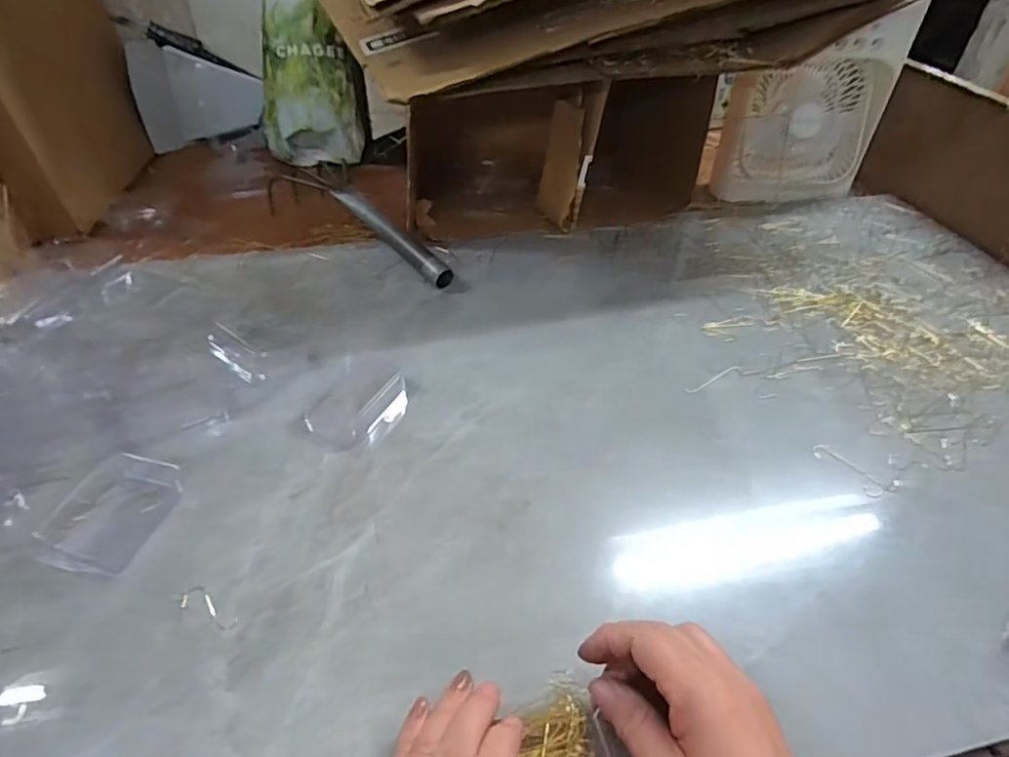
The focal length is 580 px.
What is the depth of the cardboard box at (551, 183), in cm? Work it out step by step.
Opposite edges: (406, 169), (705, 144)
Real span ≈ 38.2 cm
Span in the image = √((705 - 406)² + (169 - 144)²) = 300 px
Depth = focal length · real span / span in the image = 580 · 38.2 / 300 = 73.9 cm
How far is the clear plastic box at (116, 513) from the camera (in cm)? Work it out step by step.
Opposite edges: (160, 461), (62, 569)
Real span ≈ 10.3 cm
Span in the image = √((160 - 62)² + (569 - 461)²) = 146 px
Depth = focal length · real span / span in the image = 580 · 10.3 / 146 = 40.9 cm
